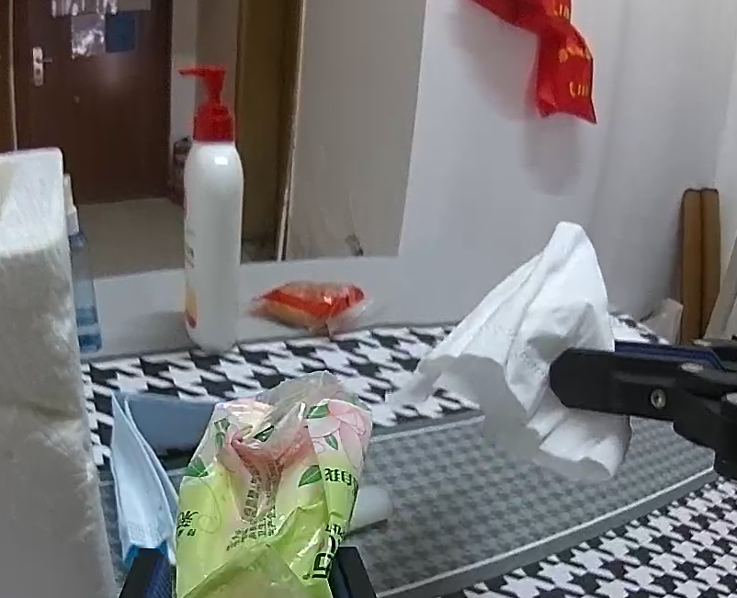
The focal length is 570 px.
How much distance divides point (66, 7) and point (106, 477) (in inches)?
147.29

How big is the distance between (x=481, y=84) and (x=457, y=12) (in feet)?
0.69

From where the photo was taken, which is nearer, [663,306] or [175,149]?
[663,306]

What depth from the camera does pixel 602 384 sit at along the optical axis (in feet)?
0.54

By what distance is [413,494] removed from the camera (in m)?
0.29

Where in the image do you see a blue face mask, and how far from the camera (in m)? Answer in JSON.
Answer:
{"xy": [140, 476], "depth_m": 0.229}

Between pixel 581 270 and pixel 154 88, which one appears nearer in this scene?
pixel 581 270

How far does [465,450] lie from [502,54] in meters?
1.41

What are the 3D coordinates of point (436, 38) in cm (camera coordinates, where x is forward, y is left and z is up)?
(135.8, -20.1, 67.8)

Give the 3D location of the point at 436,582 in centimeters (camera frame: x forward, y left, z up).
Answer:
(23.4, -3.6, -12.6)

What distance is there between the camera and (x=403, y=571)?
238 millimetres

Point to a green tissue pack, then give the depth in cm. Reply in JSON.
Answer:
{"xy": [268, 540], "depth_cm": 9.6}

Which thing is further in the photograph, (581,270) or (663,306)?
(663,306)

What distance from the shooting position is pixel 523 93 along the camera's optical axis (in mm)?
1536

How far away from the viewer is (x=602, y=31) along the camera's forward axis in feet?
5.19

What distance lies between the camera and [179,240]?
2.90 meters

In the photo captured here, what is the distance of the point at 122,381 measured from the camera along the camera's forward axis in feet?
1.12

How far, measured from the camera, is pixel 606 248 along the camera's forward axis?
6.444 ft

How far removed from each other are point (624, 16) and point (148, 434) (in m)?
1.97
